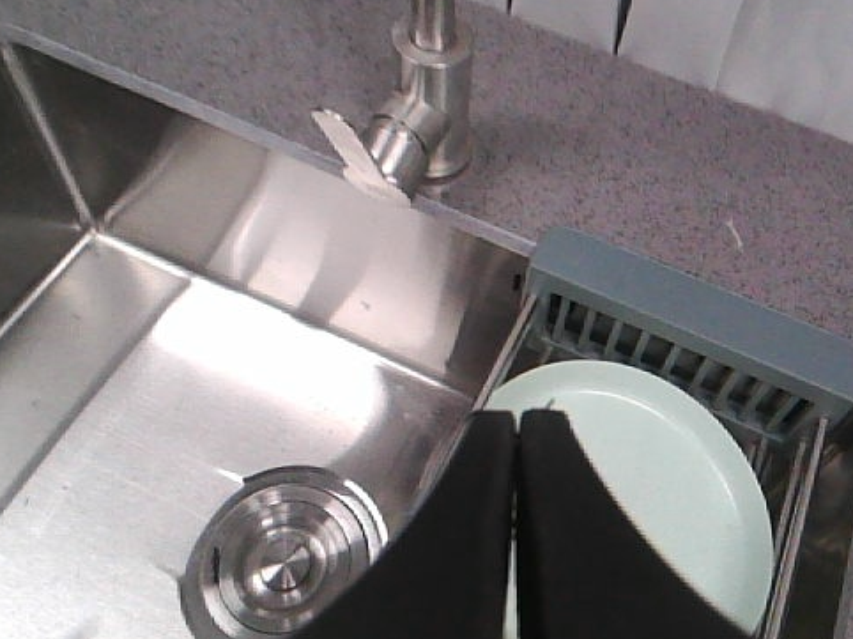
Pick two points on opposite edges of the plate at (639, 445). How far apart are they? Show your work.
Physical size: about 15.4 cm
Edge pixels: (548, 365), (772, 563)
Size in the image = sqrt((772 - 548)^2 + (563 - 365)^2) = 299 px
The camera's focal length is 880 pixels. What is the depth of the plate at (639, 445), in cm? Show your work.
Depth = focal length * physical size / size in the image = 880 * 15.4 / 299 = 45.3 cm
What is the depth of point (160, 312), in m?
0.658
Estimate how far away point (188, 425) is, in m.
0.613
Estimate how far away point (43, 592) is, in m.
0.546
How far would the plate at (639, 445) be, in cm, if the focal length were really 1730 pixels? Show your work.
Depth = focal length * physical size / size in the image = 1730 * 15.4 / 299 = 89.1 cm
